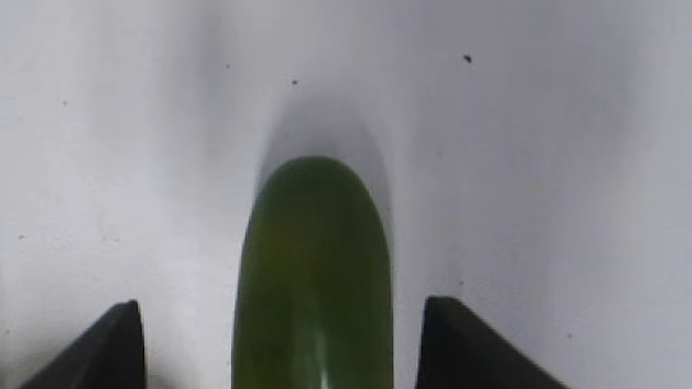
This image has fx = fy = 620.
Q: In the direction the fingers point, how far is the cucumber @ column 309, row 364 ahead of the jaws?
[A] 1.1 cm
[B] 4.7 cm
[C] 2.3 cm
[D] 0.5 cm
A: [C] 2.3 cm
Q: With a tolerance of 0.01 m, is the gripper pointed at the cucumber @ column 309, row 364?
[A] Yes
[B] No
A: [B] No
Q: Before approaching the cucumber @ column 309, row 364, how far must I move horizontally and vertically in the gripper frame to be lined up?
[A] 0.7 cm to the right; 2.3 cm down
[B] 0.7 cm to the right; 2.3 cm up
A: [A] 0.7 cm to the right; 2.3 cm down
